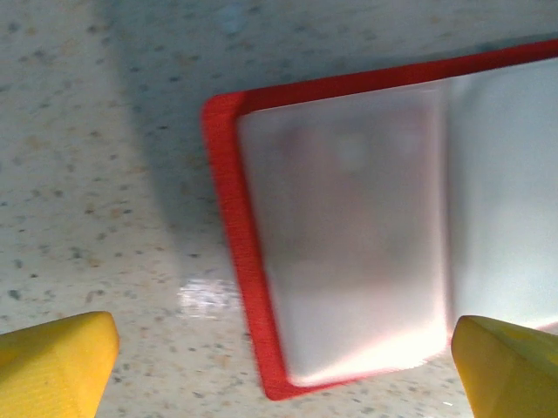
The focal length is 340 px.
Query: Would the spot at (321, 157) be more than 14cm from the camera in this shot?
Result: Nope.
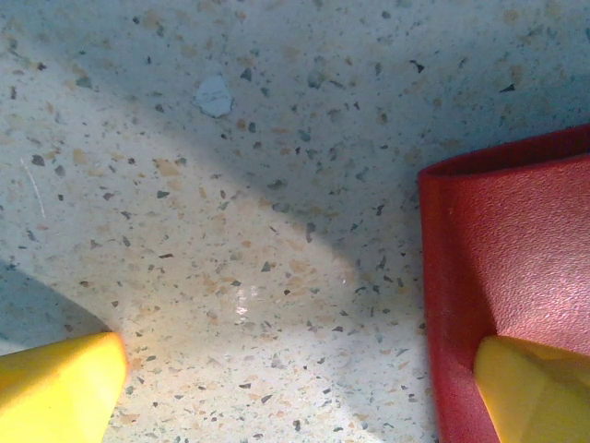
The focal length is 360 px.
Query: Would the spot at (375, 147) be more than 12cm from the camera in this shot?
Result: Nope.
